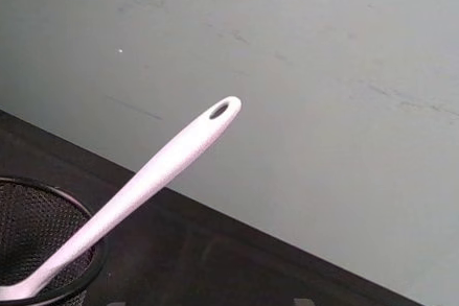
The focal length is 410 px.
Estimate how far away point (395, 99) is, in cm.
63.0
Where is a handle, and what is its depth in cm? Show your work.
Pixel: (204, 131)
Edge pixels: (26, 288), (239, 100)
Span in the image = sqrt((239 - 26)**2 + (288 - 100)**2) = 284 px
Physical span ~ 13.2 cm
Distance from the camera = focal length * physical span / span in the image = 410 * 13.2 / 284 = 19.1 cm
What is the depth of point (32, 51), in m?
0.790
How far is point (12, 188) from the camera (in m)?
0.209
